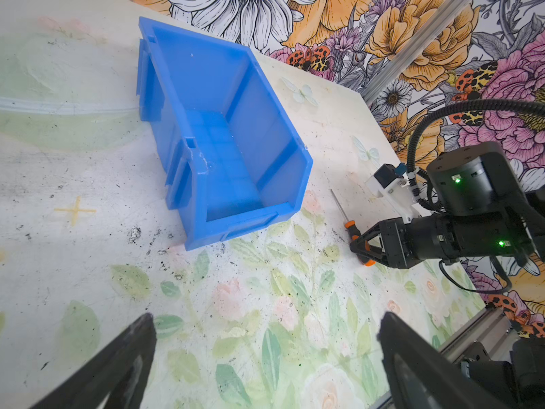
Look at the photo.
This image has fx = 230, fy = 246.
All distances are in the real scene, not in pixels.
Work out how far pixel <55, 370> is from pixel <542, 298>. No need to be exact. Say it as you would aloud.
eighty-eight centimetres
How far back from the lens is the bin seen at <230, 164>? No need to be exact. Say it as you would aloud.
thirty-seven centimetres
